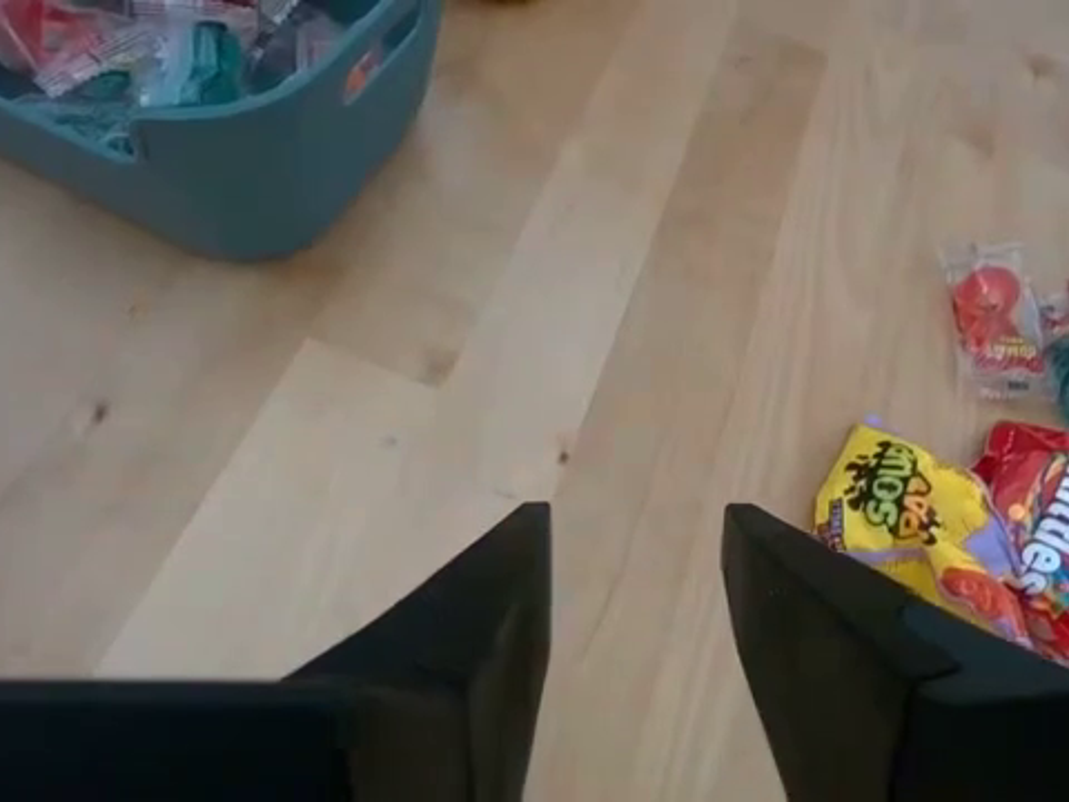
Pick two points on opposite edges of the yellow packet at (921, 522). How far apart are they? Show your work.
True size ≈ 6.3 cm
Opposite edges: (832, 472), (1014, 574)
Size in the image = √((1014 - 832)² + (574 - 472)²) = 209 px
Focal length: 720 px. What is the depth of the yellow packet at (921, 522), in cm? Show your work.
Depth = focal length × true size / size in the image = 720 × 6.3 / 209 = 21.7 cm
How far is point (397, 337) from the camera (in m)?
0.242
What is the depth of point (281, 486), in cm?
21.3
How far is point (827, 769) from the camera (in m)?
0.076
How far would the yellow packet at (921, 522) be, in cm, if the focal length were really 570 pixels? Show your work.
Depth = focal length × true size / size in the image = 570 × 6.3 / 209 = 17.2 cm
